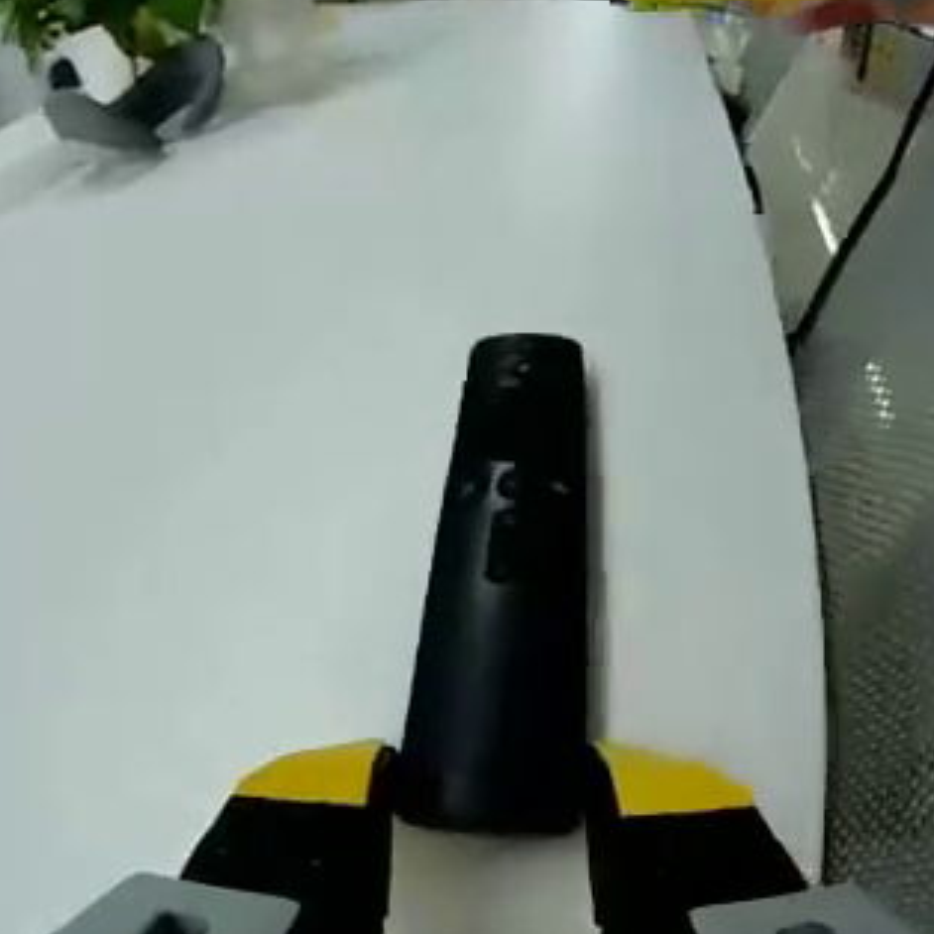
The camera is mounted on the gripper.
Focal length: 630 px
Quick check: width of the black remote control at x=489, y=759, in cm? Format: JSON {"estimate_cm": 3.5}
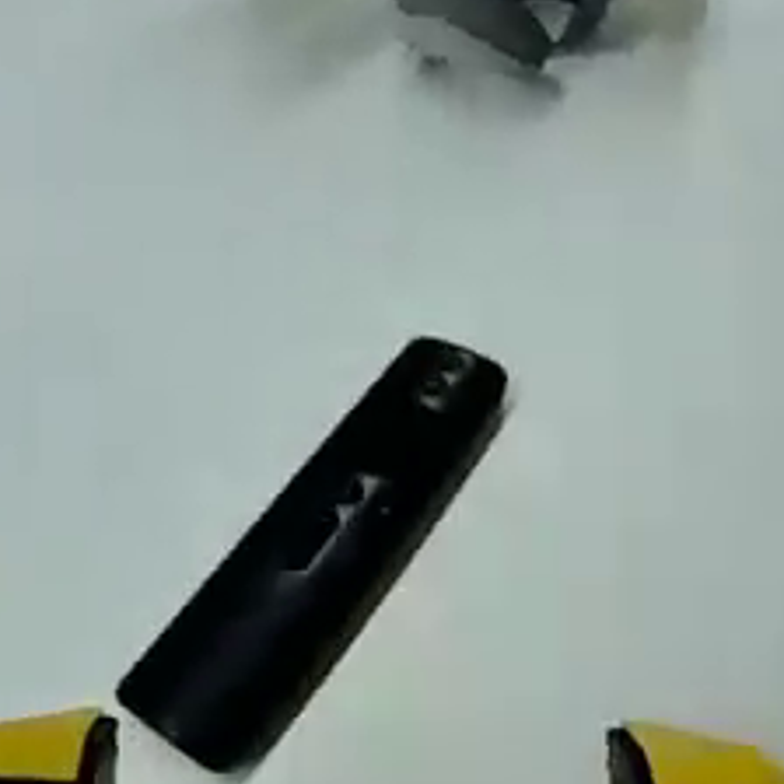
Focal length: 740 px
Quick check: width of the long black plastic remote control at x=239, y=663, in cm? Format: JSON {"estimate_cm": 4.1}
